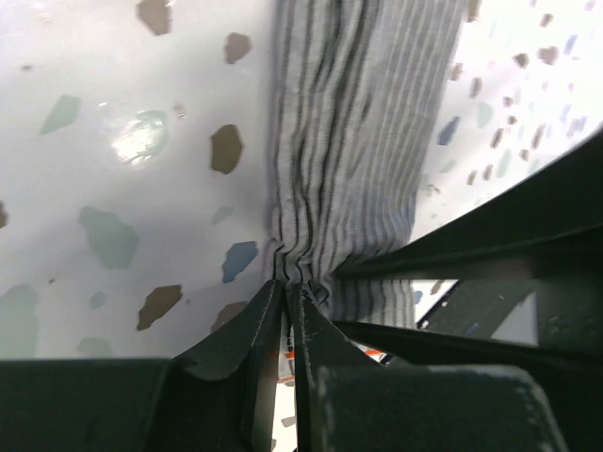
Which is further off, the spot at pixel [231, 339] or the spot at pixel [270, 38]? the spot at pixel [270, 38]
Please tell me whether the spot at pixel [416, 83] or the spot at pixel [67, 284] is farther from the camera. the spot at pixel [416, 83]
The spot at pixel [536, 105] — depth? 25.8 centimetres
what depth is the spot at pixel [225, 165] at 12.2 centimetres
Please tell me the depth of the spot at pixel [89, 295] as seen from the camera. 10.8 centimetres
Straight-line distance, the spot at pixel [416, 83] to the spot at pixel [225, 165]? 9.5 centimetres
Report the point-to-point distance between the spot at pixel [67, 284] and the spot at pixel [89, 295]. 0.7 centimetres
